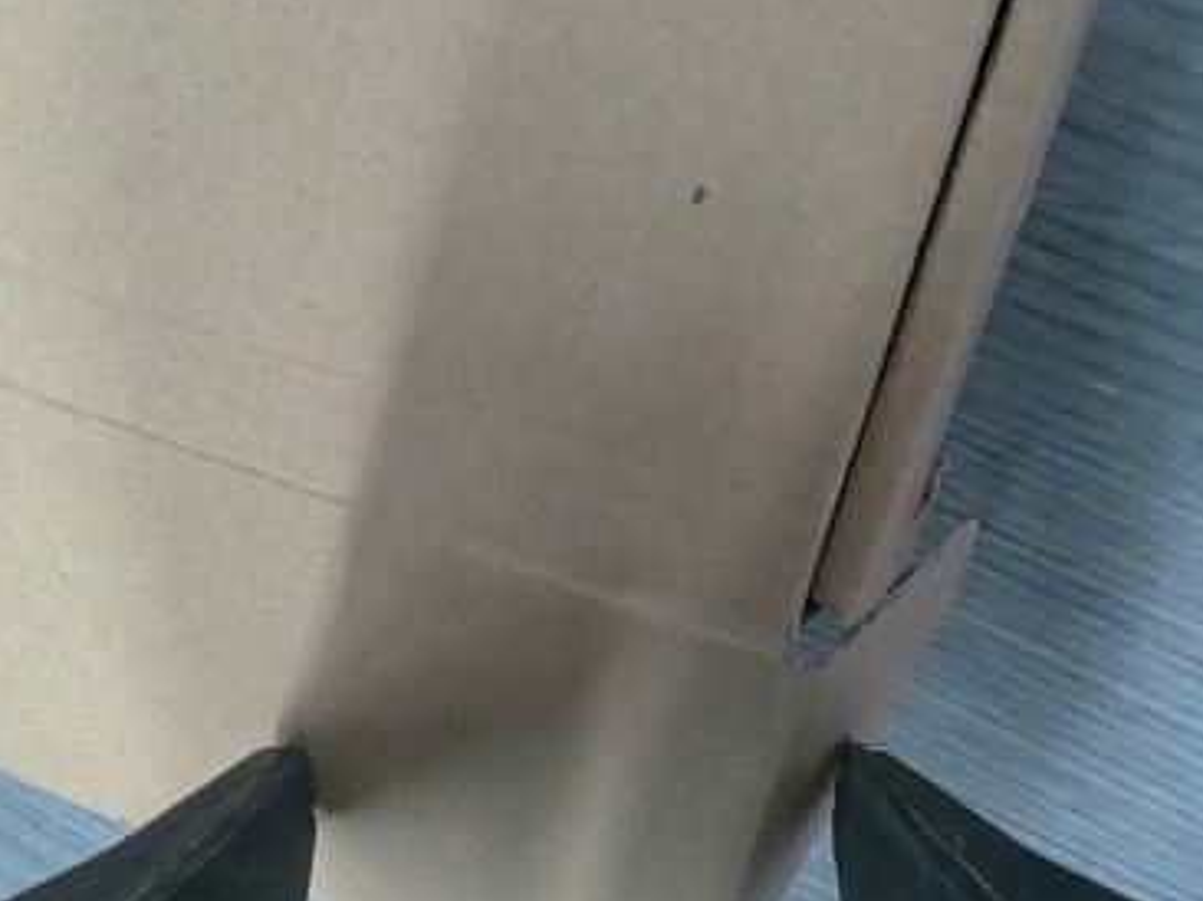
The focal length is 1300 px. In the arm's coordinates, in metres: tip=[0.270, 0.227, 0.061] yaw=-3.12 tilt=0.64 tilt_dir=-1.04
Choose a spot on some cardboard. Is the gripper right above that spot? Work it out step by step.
Cardboard: at (185, 287)
Spot straight below the gripper: (561, 768)
Gap right in the image ≈ -0.024 m
Gap up in the image ≈ 0.056 m
Image right, in the arm's axes = (cos(yaw), sin(yaw)) = (cos(-3.12), sin(-3.12)) = (-1.000, -0.022)
Image up, in the arm's axes = (-sin(yaw), cos(yaw)) = (0.022, -1.000)
Move = gap right × image right + gap up × image up = -0.024 × (-1.000, -0.022) + 0.056 × (0.022, -1.000) = (0.025, -0.055) m
New position = tip + move = (0.270, 0.227) + (0.025, -0.055) = (0.295, 0.172) m
Length of the move = √(0.025² + (-0.055)²) = 0.060 m
Lined up (within 0.02 m)? 0.060 ≥ 0.02, so no
